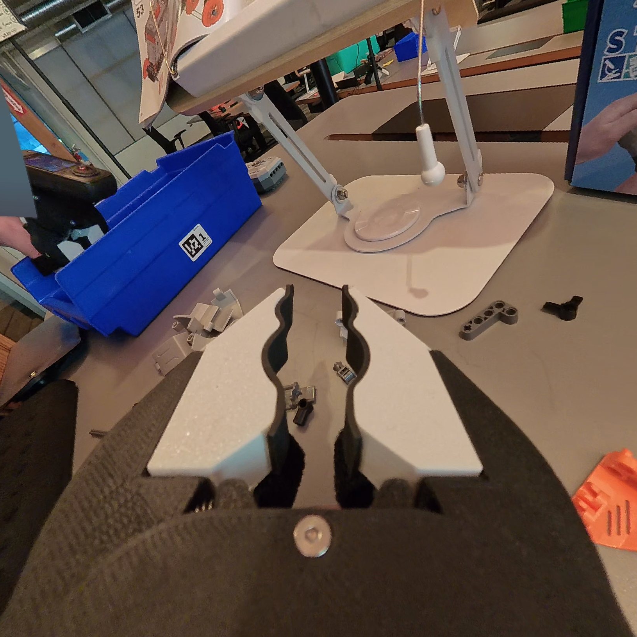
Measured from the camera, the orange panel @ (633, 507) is 116mm away.
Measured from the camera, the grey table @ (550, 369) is 161mm away.
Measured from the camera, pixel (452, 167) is 325mm away.
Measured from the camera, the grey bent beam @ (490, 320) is 187mm away.
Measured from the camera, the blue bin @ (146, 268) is 350mm away.
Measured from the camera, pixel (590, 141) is 206mm away.
